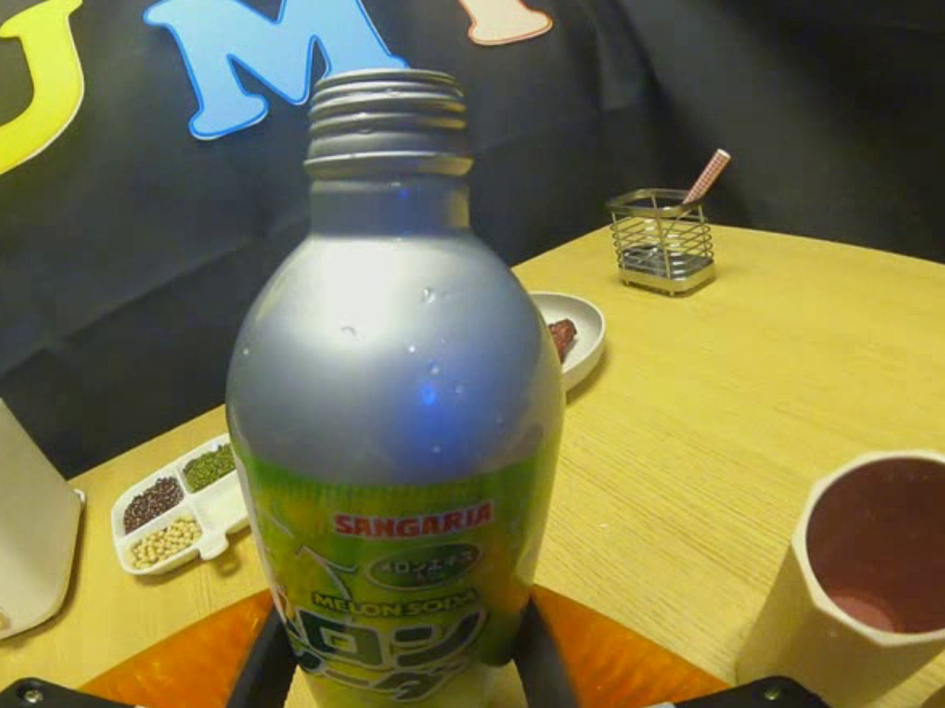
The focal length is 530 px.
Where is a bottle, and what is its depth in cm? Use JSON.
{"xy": [395, 372], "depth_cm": 7.6}
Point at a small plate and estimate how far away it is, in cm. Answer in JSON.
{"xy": [573, 308], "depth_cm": 46.7}
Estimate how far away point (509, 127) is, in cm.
76.6
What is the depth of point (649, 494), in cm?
27.4
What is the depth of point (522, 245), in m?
0.838
